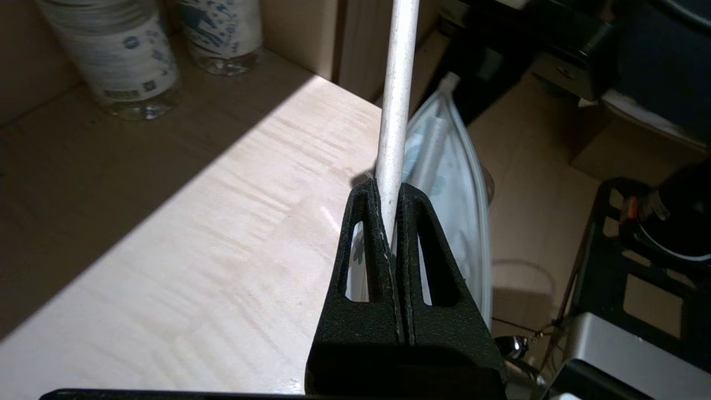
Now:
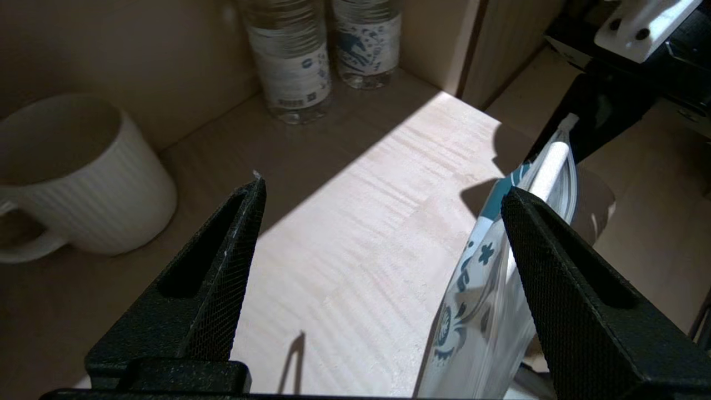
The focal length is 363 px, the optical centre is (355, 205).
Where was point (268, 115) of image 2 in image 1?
[98, 110]
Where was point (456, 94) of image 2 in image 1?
[332, 78]
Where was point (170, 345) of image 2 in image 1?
on the gripper
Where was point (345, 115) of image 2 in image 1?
[201, 107]
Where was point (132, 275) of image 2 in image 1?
out of view
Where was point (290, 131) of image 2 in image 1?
[130, 130]
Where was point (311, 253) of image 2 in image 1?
[157, 283]
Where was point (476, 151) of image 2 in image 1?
[354, 141]
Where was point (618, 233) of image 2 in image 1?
[507, 203]
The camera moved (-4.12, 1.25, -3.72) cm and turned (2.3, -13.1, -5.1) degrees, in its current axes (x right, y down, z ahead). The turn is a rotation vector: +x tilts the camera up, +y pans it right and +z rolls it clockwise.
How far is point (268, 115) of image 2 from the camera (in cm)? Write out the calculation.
Same point in image 1: (98, 110)
Lens distortion: small
With the camera's turn undone = (98, 110) rotated by (-2.3, 13.1, 5.1) degrees = (216, 119)
Disparity in x = 216 - 268 = -52 px
Pixels from centre = 216 - 355 = -139 px
Depth = (focal length * move right - pixels from centre * move ahead) / disparity = (363 * (-4.12) - (-139) * (-3.72)) / (-52) = (-1495.56 - 517.08) / (-52) = -2012.64 / (-52) = 38.7 cm
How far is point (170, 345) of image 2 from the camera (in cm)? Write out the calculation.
Same point in image 1: it moves with the camera, so can't triangulate
Estimated depth: about 6.6 cm
